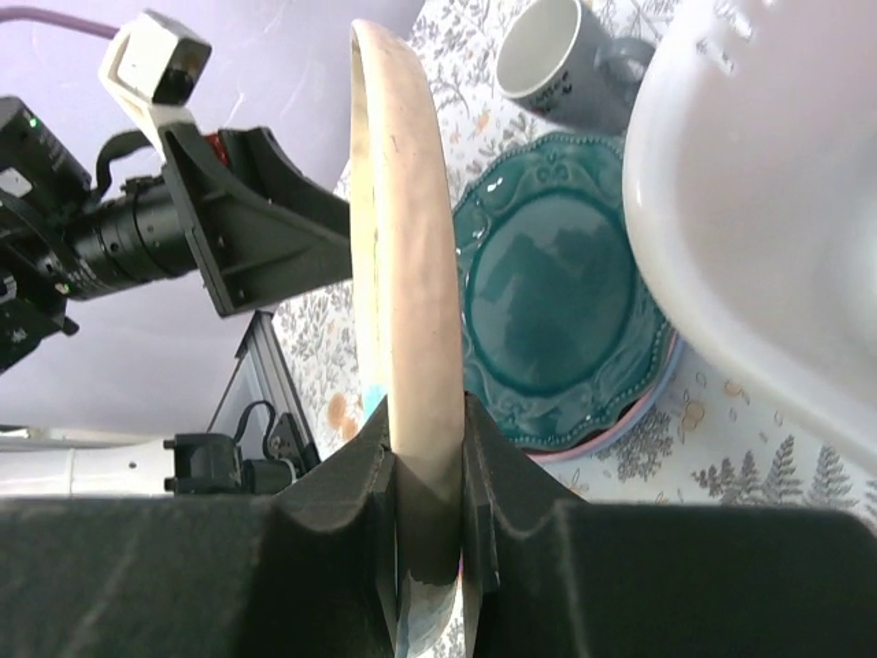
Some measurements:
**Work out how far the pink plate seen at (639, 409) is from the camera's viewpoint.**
~292 mm

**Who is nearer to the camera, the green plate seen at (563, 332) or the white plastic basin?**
the white plastic basin

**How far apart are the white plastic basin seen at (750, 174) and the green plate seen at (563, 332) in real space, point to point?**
~164 mm

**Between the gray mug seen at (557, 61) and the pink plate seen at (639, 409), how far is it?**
~219 mm

